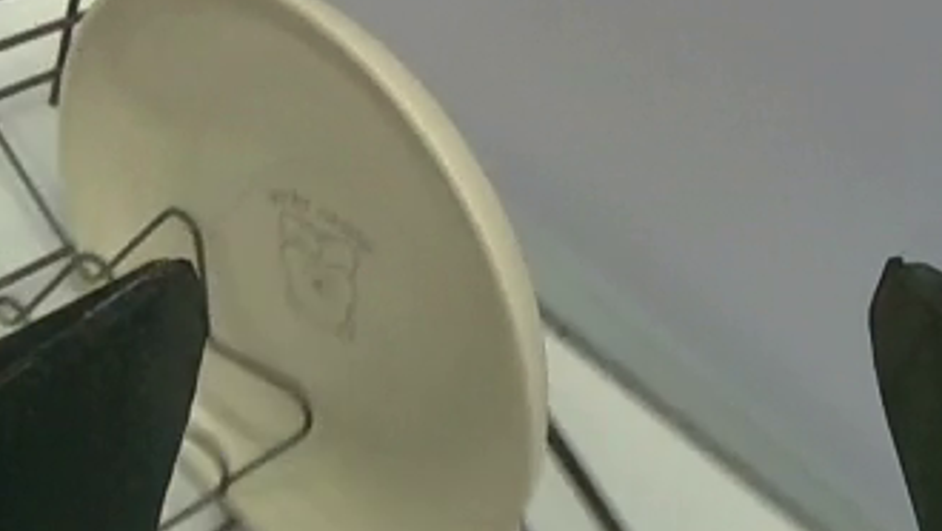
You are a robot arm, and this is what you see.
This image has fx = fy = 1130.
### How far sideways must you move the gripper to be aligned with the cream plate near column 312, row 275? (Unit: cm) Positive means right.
-6.2

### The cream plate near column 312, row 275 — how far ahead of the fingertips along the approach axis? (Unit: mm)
94

